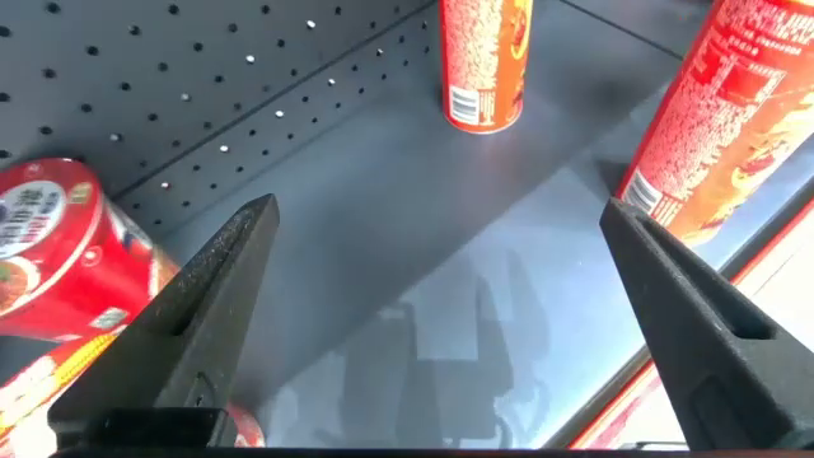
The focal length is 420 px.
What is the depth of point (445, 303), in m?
0.273
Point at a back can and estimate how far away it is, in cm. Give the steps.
Position in the image: (481, 64)
Opposite edges: (443, 66), (525, 66)
Size in the image = 525 - 443 = 82 px
True size ≈ 5.7 cm
Distance = focal length * true size / size in the image = 420 * 5.7 / 82 = 29.2 cm
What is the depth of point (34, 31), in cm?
20.6
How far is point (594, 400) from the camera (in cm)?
23.4
